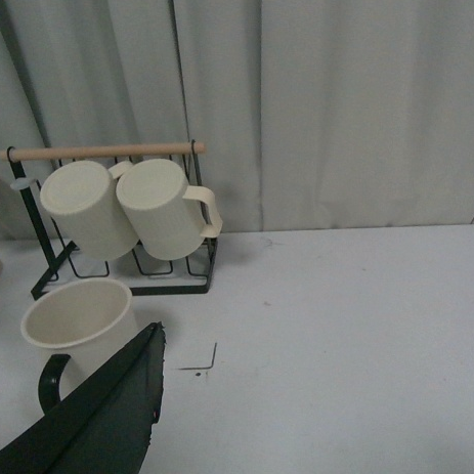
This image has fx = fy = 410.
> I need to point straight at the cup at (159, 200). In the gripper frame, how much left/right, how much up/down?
left: 13.4 centimetres, then down: 11.0 centimetres
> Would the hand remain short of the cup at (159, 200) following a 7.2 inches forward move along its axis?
yes
